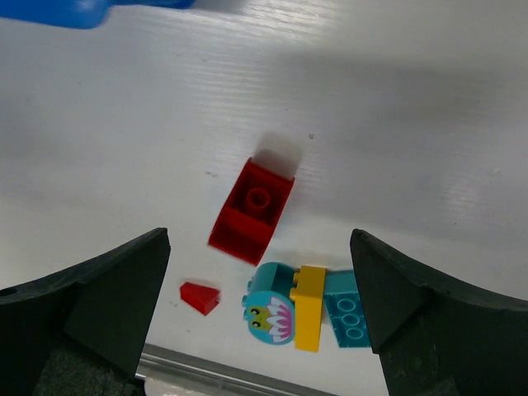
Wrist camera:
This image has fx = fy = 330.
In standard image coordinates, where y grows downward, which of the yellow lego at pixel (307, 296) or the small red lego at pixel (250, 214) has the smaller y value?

the small red lego

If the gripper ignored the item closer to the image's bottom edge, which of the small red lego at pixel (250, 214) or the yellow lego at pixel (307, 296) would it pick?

the small red lego

